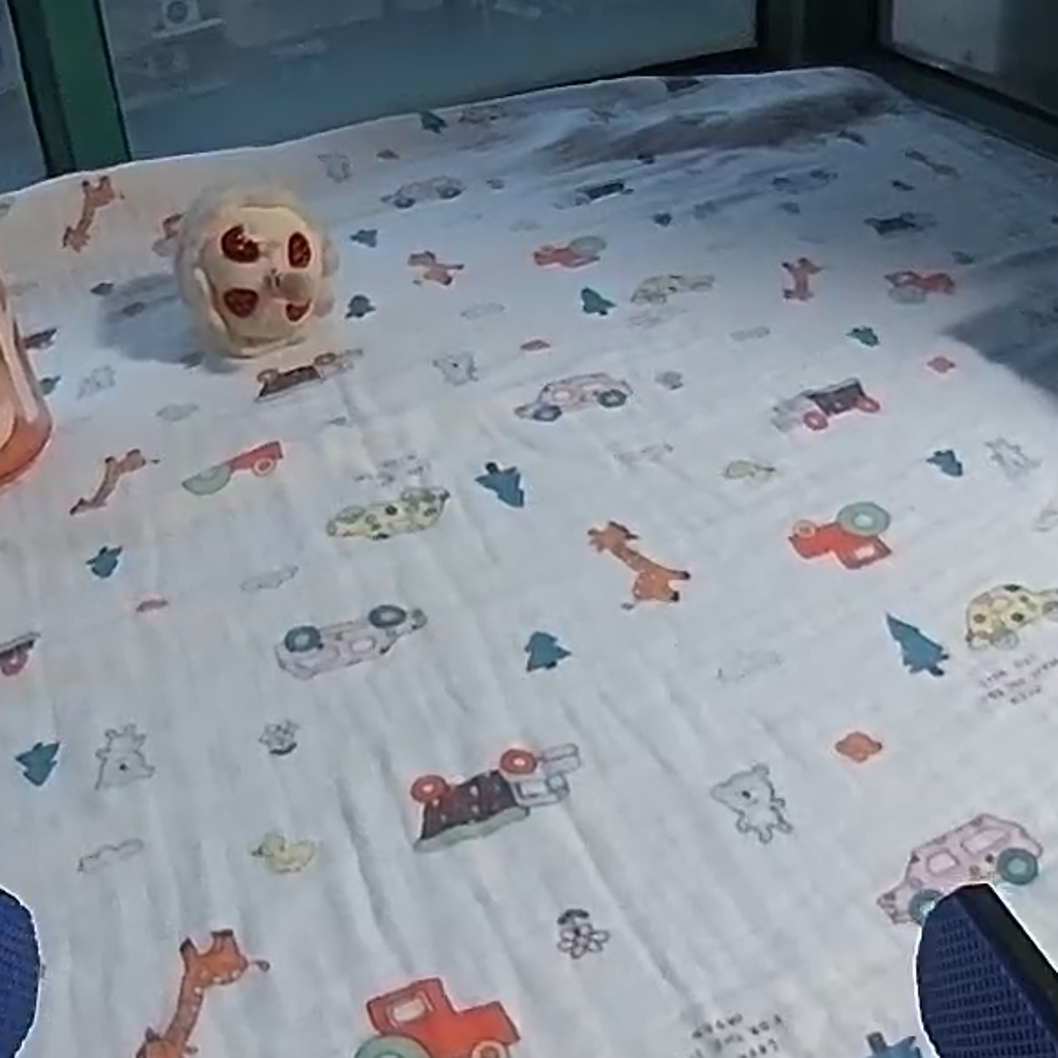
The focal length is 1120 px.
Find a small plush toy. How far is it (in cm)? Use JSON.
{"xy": [253, 257], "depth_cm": 52.5}
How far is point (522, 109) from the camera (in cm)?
78.3
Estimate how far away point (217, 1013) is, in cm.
28.9
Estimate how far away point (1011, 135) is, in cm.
75.3
